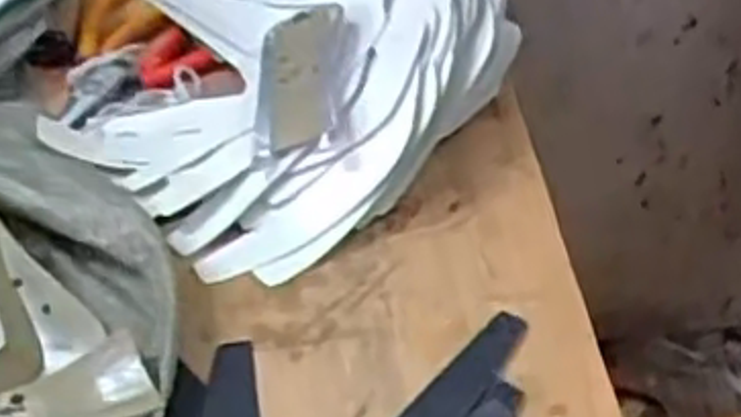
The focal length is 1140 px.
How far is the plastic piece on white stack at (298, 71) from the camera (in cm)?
58.9
